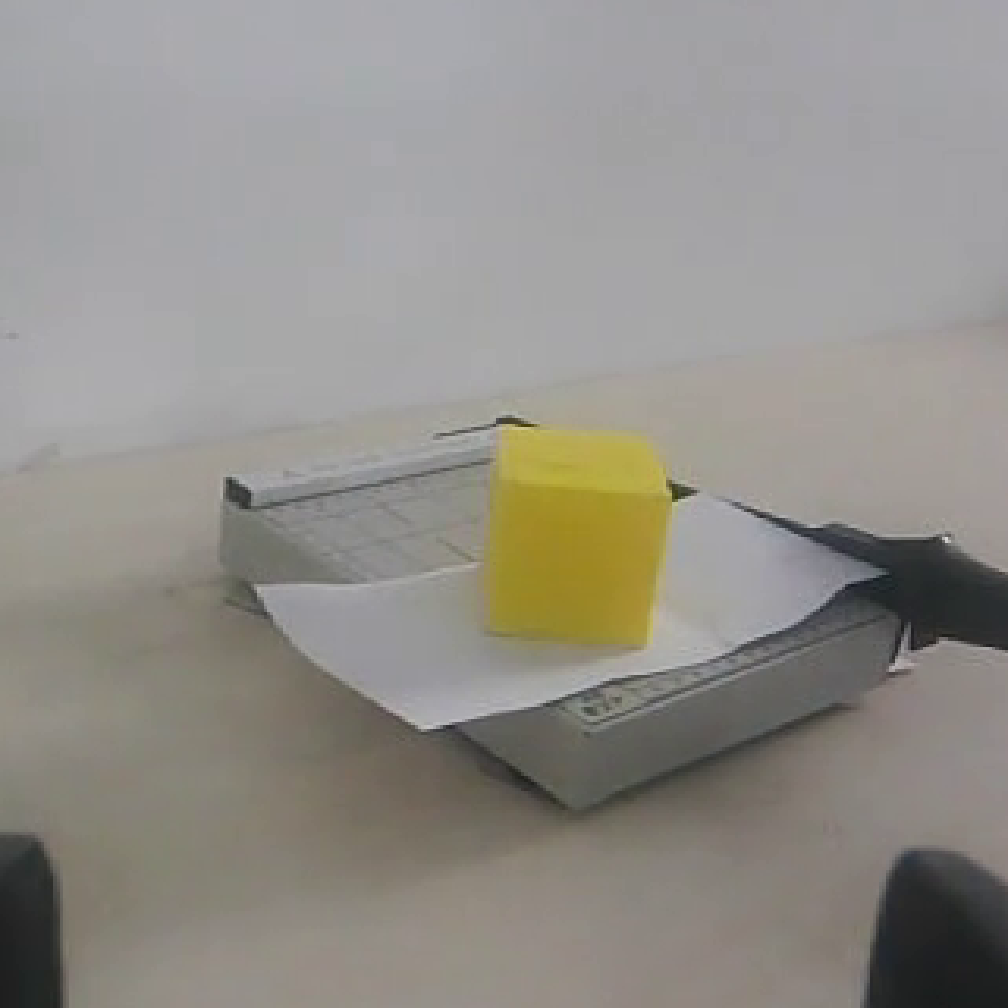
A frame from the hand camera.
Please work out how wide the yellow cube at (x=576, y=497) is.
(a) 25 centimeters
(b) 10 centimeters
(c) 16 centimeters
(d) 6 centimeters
d
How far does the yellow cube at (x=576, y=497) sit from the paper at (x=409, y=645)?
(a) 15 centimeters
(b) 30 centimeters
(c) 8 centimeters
c
